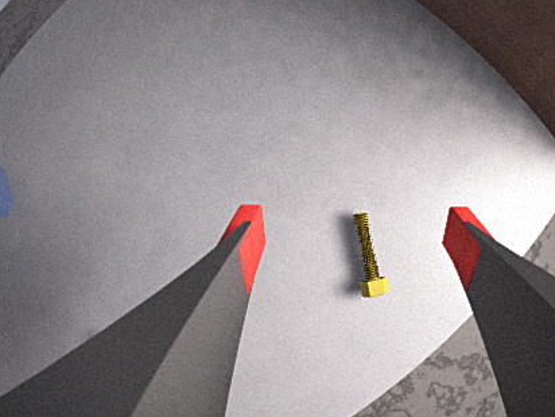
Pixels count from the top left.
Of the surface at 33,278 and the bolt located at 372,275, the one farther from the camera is the surface at 33,278.
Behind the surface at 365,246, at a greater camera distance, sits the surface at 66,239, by 6.7 cm.
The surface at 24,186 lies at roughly 30.7 cm from the camera.
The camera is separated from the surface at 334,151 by 24.0 cm.
